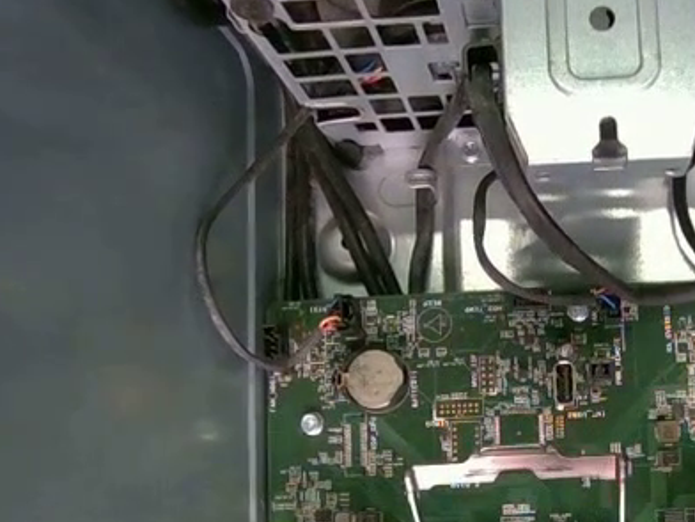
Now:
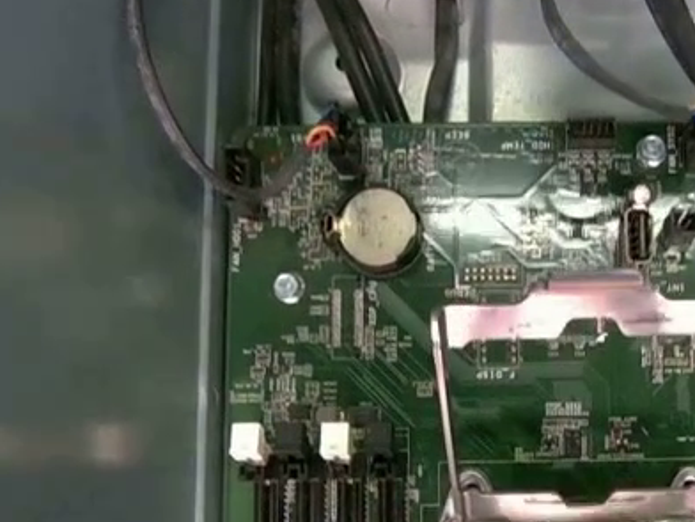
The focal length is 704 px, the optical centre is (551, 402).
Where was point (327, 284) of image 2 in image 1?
[340, 420]
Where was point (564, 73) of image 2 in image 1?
[515, 242]
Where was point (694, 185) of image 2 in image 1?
[611, 334]
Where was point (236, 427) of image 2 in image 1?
out of view
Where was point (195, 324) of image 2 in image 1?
[246, 457]
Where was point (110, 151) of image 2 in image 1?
[188, 362]
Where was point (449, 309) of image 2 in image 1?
[416, 468]
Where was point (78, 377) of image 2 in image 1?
out of view
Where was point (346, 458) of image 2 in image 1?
out of view
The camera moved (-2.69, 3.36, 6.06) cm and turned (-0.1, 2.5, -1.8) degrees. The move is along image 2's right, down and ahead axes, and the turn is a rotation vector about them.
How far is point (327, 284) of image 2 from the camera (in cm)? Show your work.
Same point in image 1: (340, 420)
Lens distortion: small
With the camera's turn undone = (340, 420) rotated by (0.1, -2.5, 1.8) degrees = (306, 412)
Shift in y = 412 − 284 = 128 px
Pixels from centre = 412 − 402 = 10 px
Depth = (focal length × move down − pixels from centre × move ahead) / shift = (704 × 3.36 − 10 × 6.06) / 128 = (2365.44 − 60.6) / 128 = 2304.84 / 128 = 18.0 cm
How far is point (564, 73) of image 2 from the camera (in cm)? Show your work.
Same point in image 1: (515, 242)
Lens distortion: small
With the camera's turn undone = (515, 242) rotated by (0.1, -2.5, 1.8) degrees = (489, 239)
Shift in y = 239 − 73 = 166 px
Pixels from centre = 239 − 402 = -163 px
Depth = (focal length × move down − pixels from centre × move ahead) / shift = (704 × 3.36 − (-163) × 6.06) / 166 = (2365.44 − (-987.78)) / 166 = 3353.22 / 166 = 20.2 cm
